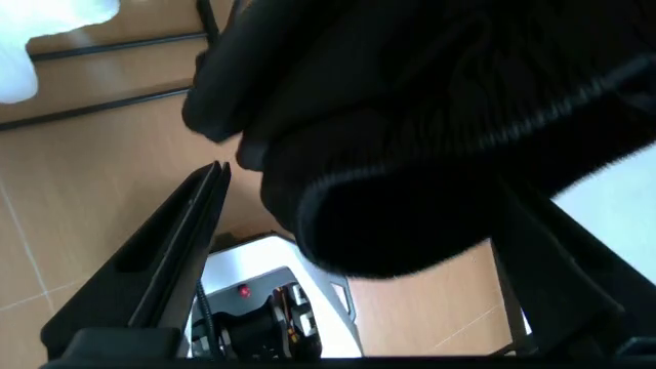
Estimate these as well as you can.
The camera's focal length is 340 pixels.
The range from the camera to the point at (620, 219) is 1145 mm.
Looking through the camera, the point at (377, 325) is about 1348 mm away.
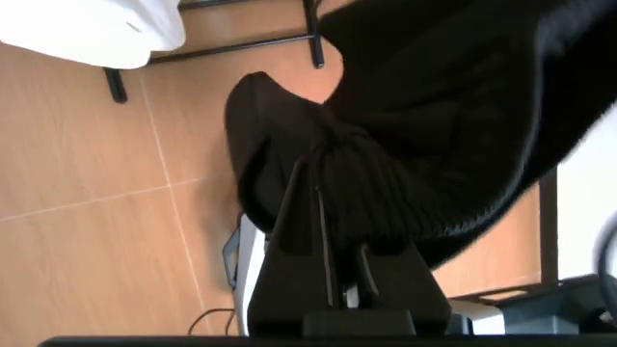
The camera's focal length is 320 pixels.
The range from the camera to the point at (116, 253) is 1238 mm.
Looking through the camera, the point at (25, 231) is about 1168 mm away.
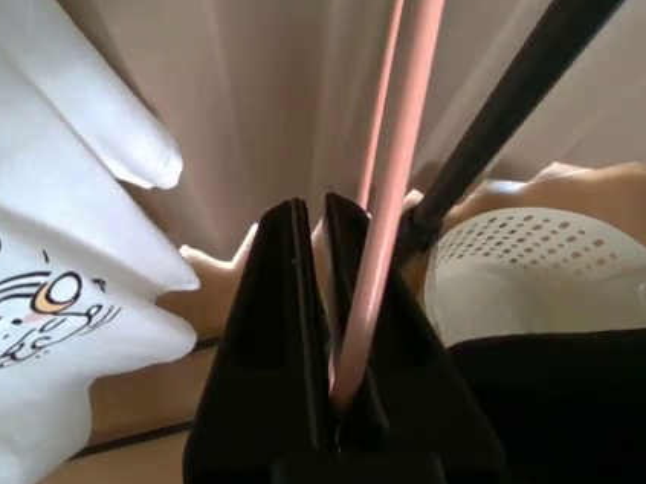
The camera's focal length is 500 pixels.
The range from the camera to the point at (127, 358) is 689 mm.
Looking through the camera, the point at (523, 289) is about 1217 mm away.
